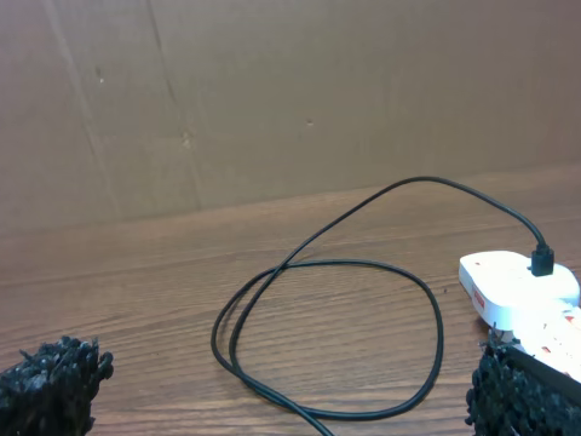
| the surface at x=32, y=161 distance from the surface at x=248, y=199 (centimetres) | 35.2 |
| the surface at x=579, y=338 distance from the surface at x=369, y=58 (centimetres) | 42.1 |
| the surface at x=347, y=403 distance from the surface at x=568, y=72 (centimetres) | 55.5 |
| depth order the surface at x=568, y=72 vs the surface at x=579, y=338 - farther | surface at x=568, y=72 |
